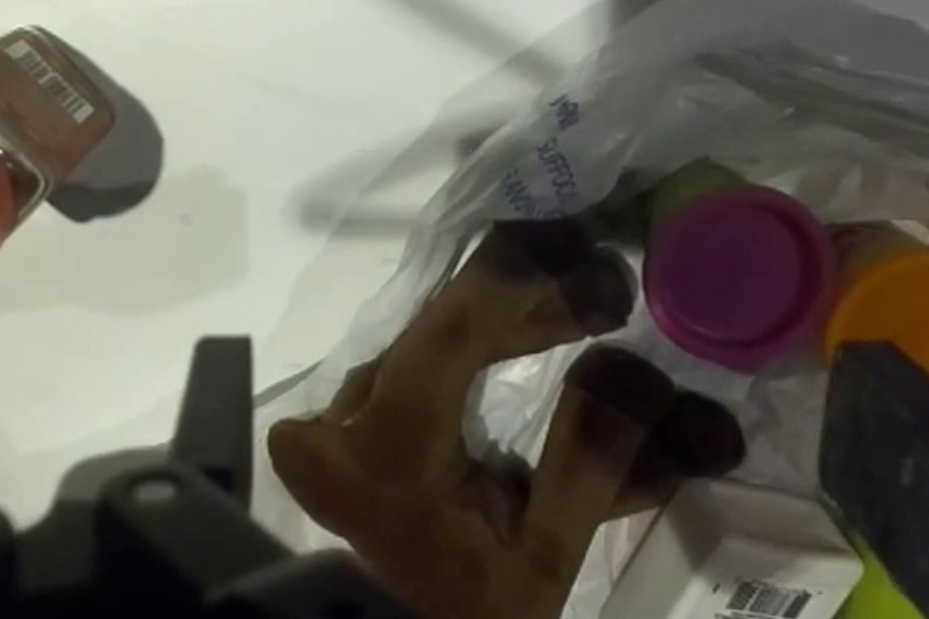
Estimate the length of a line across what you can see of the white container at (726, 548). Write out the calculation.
True size ~ 7.3 cm
Edge pixels: (622, 570), (860, 570)
Apparent size = 860 - 622 = 238 px
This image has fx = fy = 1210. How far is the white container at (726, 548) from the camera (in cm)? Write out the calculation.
Depth = focal length * true size / apparent size = 1210 * 7.3 / 238 = 37.1 cm
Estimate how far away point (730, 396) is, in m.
0.395
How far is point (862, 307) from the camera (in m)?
0.333
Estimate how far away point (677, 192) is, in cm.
34.8
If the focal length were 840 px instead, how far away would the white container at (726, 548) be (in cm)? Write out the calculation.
Depth = focal length * true size / apparent size = 840 * 7.3 / 238 = 25.8 cm
